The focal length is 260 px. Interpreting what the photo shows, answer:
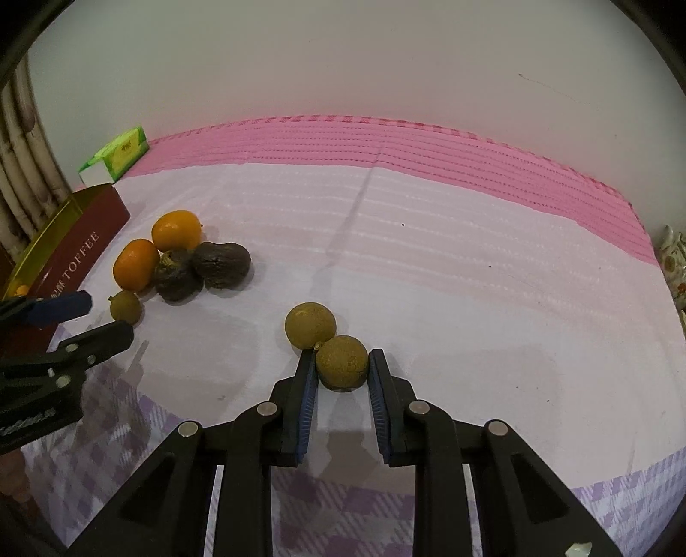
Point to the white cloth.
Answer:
(472, 279)

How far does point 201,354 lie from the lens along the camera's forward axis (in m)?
0.13

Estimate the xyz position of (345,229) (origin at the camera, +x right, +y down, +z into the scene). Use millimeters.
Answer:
(2, -45, 188)

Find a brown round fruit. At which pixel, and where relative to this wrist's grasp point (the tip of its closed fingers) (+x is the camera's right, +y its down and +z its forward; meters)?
[342, 362], offset (-0.001, -0.006, -0.019)

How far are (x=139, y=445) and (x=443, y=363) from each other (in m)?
0.18

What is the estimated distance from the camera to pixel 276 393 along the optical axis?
8.9cm

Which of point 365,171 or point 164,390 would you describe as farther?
point 365,171

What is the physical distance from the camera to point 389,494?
9.0 cm

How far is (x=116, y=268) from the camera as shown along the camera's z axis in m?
0.14

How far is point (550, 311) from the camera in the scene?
0.459ft

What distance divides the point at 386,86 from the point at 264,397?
390mm

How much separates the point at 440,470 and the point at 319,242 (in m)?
0.16

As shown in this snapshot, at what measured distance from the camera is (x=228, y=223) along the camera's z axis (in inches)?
7.92

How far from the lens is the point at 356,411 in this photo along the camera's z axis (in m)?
0.12

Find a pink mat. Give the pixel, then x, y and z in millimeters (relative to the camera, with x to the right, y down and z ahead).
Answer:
(386, 142), at (53, -179, 276)

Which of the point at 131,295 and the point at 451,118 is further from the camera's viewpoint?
the point at 451,118

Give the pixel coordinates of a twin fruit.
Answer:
[310,324]

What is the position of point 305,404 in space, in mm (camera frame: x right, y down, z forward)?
(-13, 40, 87)

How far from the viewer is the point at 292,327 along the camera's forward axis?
122 mm

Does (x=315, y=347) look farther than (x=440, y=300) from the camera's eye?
No

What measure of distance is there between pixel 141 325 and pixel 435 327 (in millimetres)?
193
